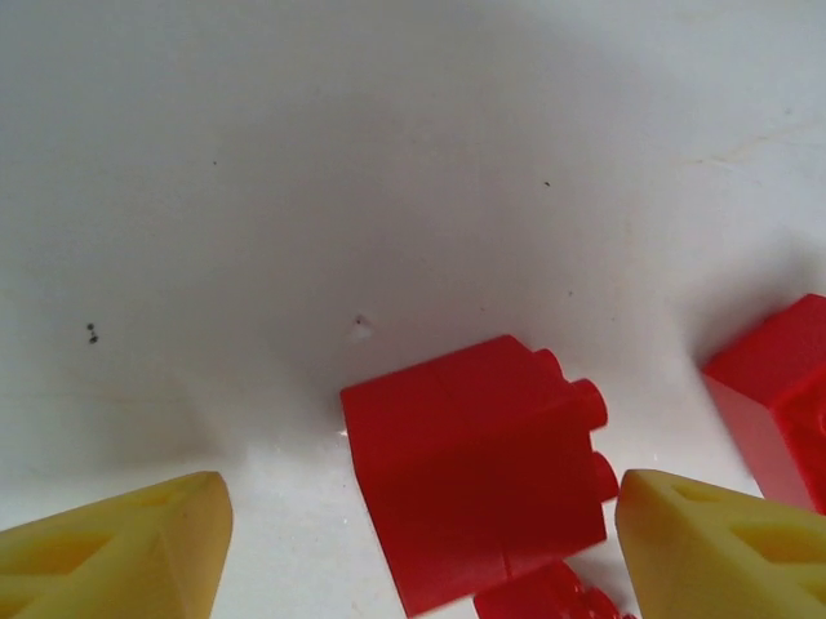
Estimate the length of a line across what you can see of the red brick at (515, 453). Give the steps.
Actual span ≈ 4.3 cm
Endpoints: (367, 507), (607, 421)
Span in the image = √((607 - 367)² + (507 - 421)²) = 255 px
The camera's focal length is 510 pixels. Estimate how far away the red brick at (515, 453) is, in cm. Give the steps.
Distance from the camera = focal length · actual span / span in the image = 510 · 4.3 / 255 = 8.6 cm
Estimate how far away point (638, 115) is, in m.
0.103
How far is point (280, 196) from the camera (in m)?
0.093
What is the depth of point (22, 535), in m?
0.069
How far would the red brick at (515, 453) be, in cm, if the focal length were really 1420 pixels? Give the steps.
Distance from the camera = focal length · actual span / span in the image = 1420 · 4.3 / 255 = 23.9 cm
